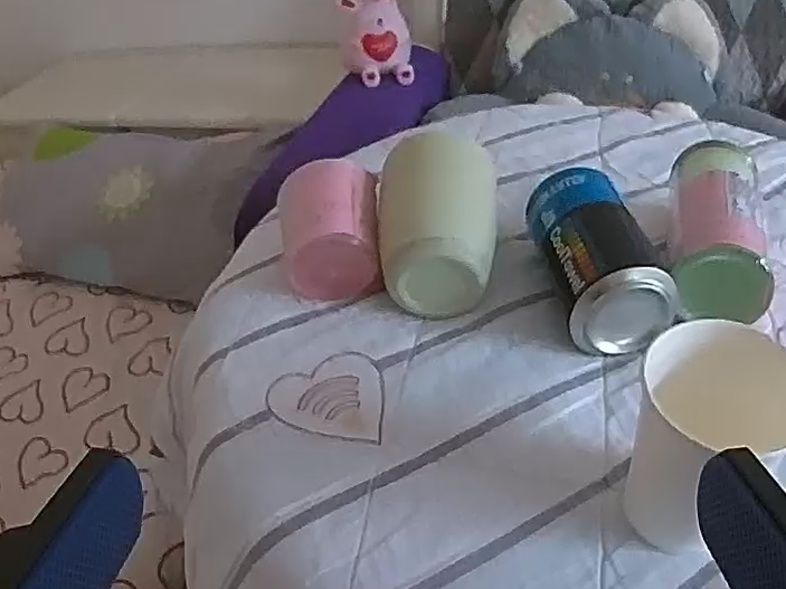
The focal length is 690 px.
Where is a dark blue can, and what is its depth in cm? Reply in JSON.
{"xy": [594, 262], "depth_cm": 36.0}
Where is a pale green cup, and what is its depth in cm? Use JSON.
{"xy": [437, 228], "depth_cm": 38.7}
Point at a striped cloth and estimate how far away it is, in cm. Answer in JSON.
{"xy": [432, 530], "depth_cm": 29.0}
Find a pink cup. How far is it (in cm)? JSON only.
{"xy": [325, 228], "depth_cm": 40.3}
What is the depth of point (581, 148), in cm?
57.8
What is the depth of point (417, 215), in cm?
39.7
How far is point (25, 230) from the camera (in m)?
1.161
